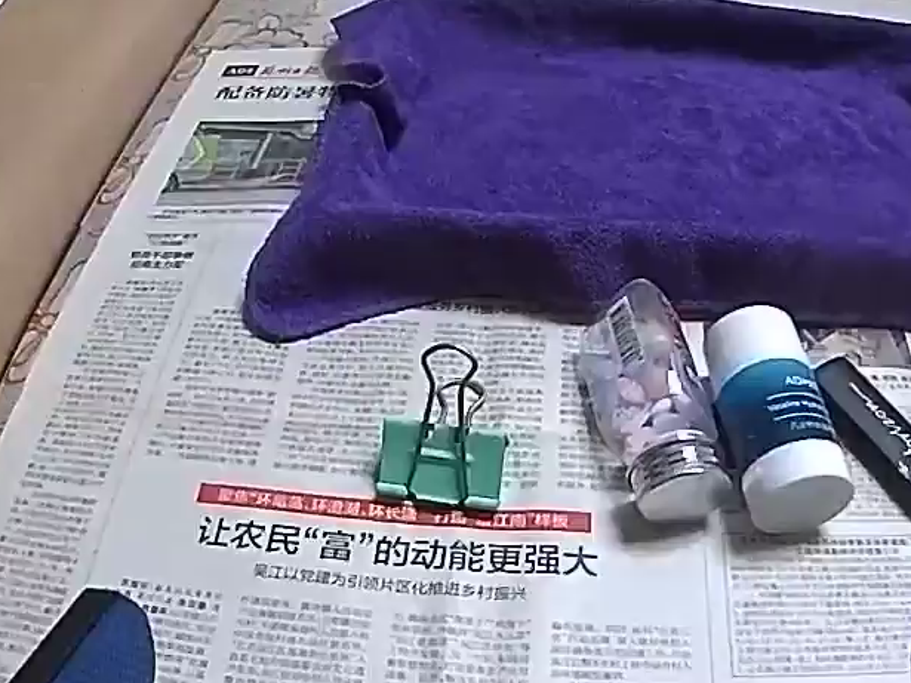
Operator: If the white cylinder @ x=768, y=396 and the green binder clip swapped places, which one would move leftward in the picture, the white cylinder @ x=768, y=396 or the green binder clip?
Robot: the white cylinder
Operator: If the arm swaps the places of the green binder clip and the white cylinder @ x=768, y=396, which way does the white cylinder @ x=768, y=396 travel in the image, left or right?
Robot: left
